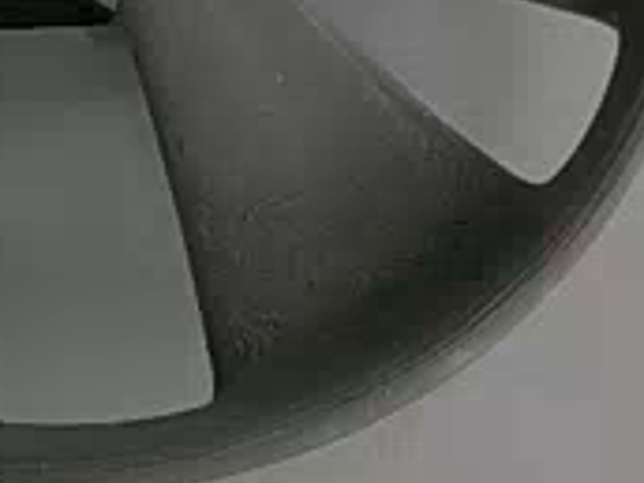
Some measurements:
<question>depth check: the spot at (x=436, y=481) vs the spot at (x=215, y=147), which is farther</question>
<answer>The spot at (x=436, y=481)</answer>
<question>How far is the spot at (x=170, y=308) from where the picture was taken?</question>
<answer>0.274 m</answer>
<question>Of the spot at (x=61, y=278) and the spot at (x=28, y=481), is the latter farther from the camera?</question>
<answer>No</answer>
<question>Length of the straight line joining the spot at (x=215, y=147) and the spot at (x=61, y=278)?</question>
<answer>0.116 m</answer>
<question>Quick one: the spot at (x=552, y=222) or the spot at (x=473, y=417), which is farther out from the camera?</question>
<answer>The spot at (x=473, y=417)</answer>
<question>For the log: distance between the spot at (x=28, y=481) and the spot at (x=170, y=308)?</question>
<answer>0.111 m</answer>
